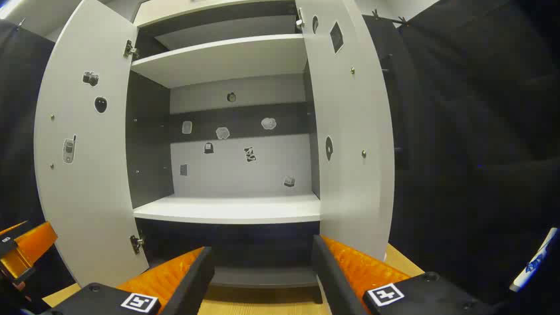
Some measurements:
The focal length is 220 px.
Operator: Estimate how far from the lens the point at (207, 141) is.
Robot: 30.0 in.
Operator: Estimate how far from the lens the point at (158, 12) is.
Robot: 15.7 in.
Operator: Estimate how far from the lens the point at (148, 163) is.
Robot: 22.4 in.
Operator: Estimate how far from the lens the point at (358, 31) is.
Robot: 7.2 in.
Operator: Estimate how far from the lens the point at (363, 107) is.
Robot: 8.4 in.
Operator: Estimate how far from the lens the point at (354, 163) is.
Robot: 9.9 in.
